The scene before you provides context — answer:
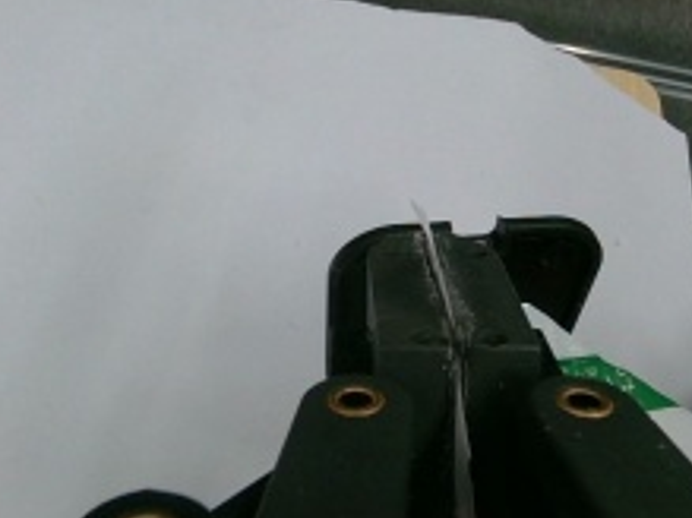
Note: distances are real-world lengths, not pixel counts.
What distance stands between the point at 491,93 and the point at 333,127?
0.099 meters

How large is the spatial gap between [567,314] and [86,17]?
1.152 ft

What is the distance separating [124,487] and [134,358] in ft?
0.186

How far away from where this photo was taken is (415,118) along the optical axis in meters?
0.392

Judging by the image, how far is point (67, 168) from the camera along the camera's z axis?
361 mm

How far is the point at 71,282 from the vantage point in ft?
1.081

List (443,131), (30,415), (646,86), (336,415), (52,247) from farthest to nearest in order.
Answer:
(646,86)
(443,131)
(52,247)
(30,415)
(336,415)

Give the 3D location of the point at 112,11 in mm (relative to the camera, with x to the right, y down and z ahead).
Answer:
(-143, -152, 418)

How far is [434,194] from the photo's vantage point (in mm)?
368

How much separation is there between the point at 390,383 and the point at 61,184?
1.062 ft

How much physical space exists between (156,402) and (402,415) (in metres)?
0.256

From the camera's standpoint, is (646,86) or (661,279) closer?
(661,279)

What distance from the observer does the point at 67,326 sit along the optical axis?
1.045ft

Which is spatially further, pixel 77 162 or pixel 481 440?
pixel 77 162

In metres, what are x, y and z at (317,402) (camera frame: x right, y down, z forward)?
(-0.003, 0.015, 0.072)

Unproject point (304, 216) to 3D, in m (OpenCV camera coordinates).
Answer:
(-0.021, -0.022, 0.355)

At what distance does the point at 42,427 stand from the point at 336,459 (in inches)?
10.64

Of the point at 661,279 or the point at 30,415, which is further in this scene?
the point at 661,279

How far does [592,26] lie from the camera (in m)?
1.425

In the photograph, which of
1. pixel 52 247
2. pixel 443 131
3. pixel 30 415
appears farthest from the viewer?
pixel 443 131

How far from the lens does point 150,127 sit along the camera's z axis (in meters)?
0.377

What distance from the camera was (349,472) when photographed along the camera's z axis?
63 mm

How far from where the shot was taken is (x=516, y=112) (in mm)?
399
